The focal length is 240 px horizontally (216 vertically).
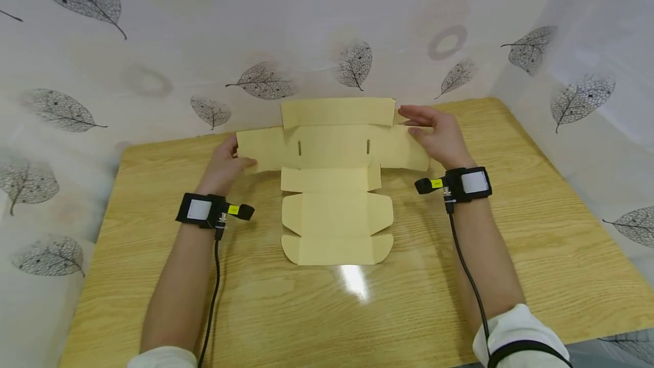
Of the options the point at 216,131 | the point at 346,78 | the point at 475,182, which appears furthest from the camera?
the point at 216,131

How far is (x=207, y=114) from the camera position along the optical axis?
1.818 feet

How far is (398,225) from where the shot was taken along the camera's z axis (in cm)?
48.5

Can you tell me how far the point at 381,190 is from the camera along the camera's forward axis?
1.668ft

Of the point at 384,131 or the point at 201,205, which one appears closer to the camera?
the point at 201,205

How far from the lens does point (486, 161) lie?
1.805ft

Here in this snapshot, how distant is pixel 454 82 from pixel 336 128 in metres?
0.336

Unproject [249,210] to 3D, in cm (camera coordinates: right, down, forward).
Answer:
(-14.3, 5.4, 44.0)

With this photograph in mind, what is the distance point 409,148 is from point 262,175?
12.92 inches

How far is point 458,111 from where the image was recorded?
0.627 m

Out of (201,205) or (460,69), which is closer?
(201,205)

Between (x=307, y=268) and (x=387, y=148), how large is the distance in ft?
1.007

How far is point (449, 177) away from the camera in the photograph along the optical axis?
397mm

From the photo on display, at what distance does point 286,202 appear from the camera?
471 mm

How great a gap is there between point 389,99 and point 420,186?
0.184m

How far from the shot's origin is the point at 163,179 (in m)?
0.549

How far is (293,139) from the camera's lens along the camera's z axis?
0.499m

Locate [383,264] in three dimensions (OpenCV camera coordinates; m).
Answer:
(0.103, 0.167, 0.450)

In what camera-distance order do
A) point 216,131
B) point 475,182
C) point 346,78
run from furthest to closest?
point 216,131 → point 346,78 → point 475,182

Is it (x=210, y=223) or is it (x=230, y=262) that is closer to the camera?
(x=210, y=223)

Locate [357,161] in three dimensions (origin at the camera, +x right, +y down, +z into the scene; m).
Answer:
(0.065, -0.053, 0.520)

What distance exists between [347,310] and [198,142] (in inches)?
21.46

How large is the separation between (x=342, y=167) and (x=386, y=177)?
0.340ft
